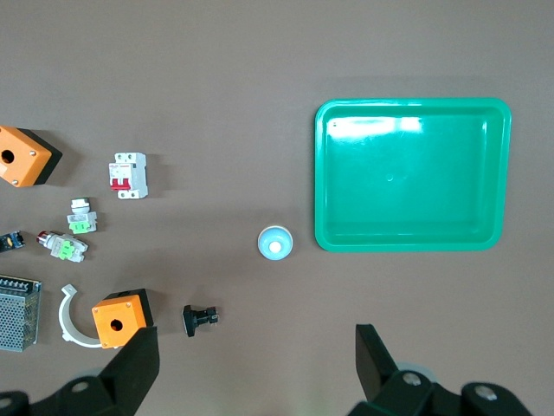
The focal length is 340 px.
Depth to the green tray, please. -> around 59.9 cm
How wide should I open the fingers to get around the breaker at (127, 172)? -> around 6.0 cm
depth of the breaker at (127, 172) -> around 54.3 cm
